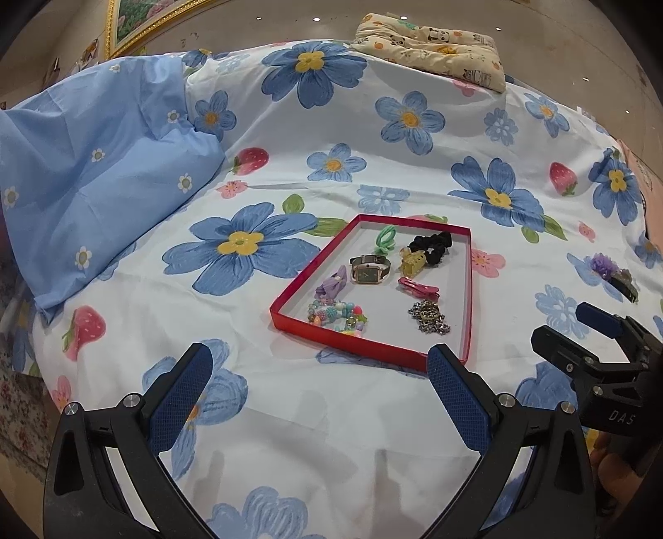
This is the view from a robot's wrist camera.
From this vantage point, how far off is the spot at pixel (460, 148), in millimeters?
528 mm

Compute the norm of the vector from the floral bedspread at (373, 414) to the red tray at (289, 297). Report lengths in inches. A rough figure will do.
7 in

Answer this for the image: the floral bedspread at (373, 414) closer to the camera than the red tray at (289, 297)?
yes

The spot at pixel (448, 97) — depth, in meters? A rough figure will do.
0.48 m

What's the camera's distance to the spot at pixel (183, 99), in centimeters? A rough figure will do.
60 cm

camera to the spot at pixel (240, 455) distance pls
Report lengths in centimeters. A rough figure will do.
14 cm

